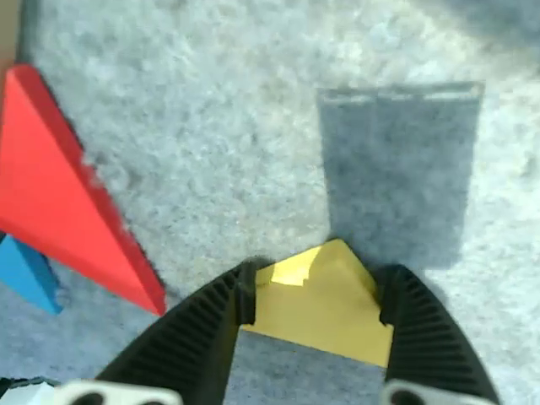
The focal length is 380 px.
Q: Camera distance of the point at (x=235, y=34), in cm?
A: About 8.7 centimeters
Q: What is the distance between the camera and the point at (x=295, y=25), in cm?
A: About 8.4 centimeters
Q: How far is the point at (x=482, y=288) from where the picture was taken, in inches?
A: About 4.6 inches
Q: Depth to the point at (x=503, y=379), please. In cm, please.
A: About 14.1 centimeters
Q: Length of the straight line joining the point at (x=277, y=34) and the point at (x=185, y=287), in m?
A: About 0.100 meters
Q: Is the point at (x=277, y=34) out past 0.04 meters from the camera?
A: Yes
